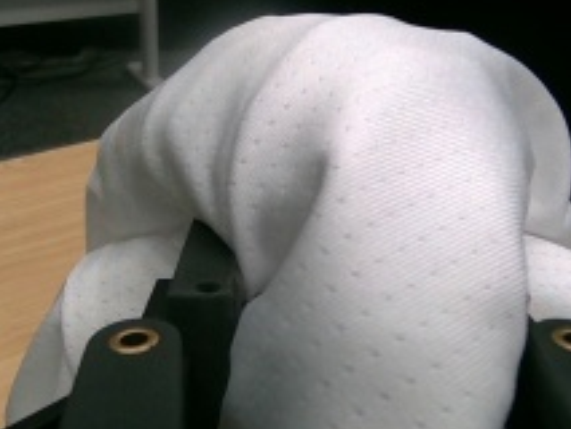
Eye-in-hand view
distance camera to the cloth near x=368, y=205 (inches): 2.8
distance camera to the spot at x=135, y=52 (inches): 86.7
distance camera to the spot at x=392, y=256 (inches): 2.7
